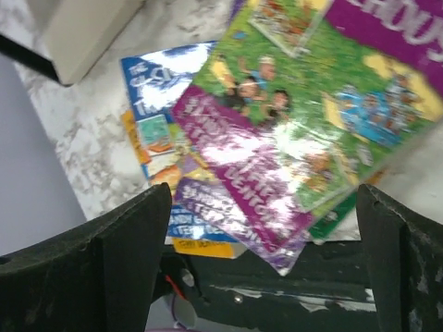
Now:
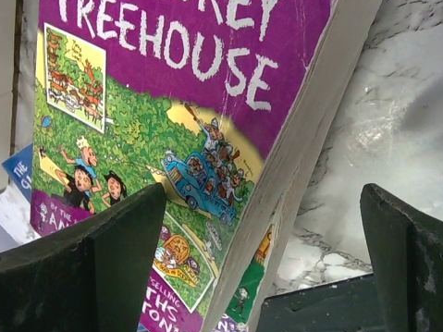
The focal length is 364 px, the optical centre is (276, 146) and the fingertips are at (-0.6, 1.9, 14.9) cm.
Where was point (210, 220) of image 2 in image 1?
[364, 143]
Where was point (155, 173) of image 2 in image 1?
[327, 99]
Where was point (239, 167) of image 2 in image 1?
[418, 109]
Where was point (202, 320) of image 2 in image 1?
[312, 220]
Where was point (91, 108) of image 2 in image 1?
[292, 37]
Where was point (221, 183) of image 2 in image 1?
[391, 118]
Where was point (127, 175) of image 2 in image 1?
[297, 94]
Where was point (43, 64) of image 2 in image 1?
out of view
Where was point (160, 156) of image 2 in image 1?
[339, 87]
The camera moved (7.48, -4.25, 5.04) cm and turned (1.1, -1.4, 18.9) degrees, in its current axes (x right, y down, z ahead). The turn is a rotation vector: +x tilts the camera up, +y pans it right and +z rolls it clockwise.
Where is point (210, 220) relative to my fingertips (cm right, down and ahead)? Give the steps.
Same point in image 1: (364, 143)
Lens distortion: small
With the camera's turn undone = (364, 143) rotated by (-1.1, 1.4, -18.9) degrees = (369, 120)
Parallax in x = 369 - 210 = 159 px
Pixels from centre = 369 - 276 = 93 px
Depth = (focal length * move right - pixels from centre * move ahead) / parallax = (364 * 7.48 - 93 * 5.04) / 159 = (2722.72 - 468.72) / 159 = 2254 / 159 = 14.2 cm
Right of the camera = (x - centre x) * depth / focal length = (210 - 276) * 14.2 / 364 = -2.6 cm
Down from the camera = (y - centre y) * depth / focal length = (220 - 146) * 14.2 / 364 = 2.9 cm
From the fingertips = (right, down, depth) - fingertips = (-2.6, 2.9, 14.2) - (-0.6, 1.9, 14.9) = (-2.0, 1.0, -0.7) cm
Between the fingers? maybe
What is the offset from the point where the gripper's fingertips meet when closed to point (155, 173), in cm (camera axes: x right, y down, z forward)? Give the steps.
Same point in image 1: (327, 99)
Lens distortion: small
With the camera's turn undone = (327, 99) rotated by (-1.1, 1.4, -18.9) degrees = (319, 90)
Parallax in x = 319 - 155 = 164 px
Pixels from centre = 319 - 276 = 43 px
Depth = (focal length * move right - pixels from centre * move ahead) / parallax = (364 * 7.48 - 43 * 5.04) / 164 = (2722.72 - 216.72) / 164 = 2506 / 164 = 15.3 cm
Right of the camera = (x - centre x) * depth / focal length = (155 - 276) * 15.3 / 364 = -5.1 cm
Down from the camera = (y - centre y) * depth / focal length = (173 - 146) * 15.3 / 364 = 1.1 cm
From the fingertips = (right, down, depth) - fingertips = (-5.1, 1.1, 15.3) - (-0.6, 1.9, 14.9) = (-4.5, -0.8, 0.4) cm
Between the fingers? maybe
